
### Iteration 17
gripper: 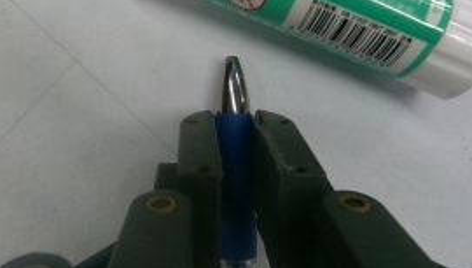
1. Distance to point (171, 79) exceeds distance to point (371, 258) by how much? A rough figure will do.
0.05 meters
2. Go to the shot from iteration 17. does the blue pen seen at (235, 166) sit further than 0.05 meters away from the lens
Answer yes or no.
yes

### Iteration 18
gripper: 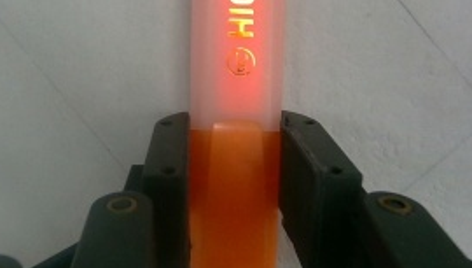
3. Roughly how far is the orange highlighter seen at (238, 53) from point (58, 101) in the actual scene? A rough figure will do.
0.06 meters
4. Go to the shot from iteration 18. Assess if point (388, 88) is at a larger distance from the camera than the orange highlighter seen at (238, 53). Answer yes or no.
yes

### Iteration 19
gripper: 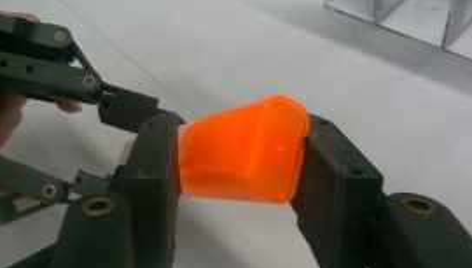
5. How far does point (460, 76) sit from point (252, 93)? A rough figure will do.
0.11 meters
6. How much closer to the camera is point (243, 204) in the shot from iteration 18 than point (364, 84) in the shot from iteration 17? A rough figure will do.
0.03 meters
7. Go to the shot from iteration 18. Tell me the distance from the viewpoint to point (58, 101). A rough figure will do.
0.11 meters

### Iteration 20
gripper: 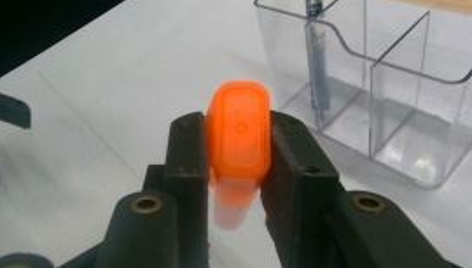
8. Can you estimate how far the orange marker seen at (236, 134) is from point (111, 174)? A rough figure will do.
0.24 meters
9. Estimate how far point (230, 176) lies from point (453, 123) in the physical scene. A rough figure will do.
0.15 meters
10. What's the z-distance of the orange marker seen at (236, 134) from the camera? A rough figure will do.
0.09 meters
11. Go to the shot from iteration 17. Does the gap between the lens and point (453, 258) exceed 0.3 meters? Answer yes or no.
no
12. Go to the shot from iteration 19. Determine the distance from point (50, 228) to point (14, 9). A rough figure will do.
0.28 meters
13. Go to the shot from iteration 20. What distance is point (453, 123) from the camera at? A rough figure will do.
0.20 meters
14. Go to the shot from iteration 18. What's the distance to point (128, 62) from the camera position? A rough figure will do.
0.11 meters
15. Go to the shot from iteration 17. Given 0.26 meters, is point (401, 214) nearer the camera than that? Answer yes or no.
yes
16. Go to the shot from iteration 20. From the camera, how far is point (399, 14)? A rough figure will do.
0.24 meters
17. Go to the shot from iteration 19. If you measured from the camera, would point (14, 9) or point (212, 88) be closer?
point (212, 88)
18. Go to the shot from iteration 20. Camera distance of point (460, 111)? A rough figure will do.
0.19 meters
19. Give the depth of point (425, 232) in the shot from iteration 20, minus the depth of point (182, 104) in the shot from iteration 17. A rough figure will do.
0.11 meters
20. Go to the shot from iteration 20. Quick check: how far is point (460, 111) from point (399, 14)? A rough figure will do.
0.08 meters
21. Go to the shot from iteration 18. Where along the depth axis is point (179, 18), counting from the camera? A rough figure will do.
0.11 meters
